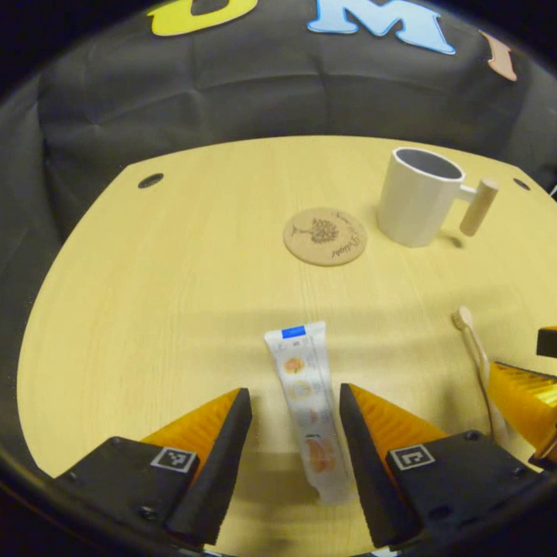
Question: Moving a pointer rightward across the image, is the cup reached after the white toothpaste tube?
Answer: yes

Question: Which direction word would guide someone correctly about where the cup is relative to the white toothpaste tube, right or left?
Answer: right

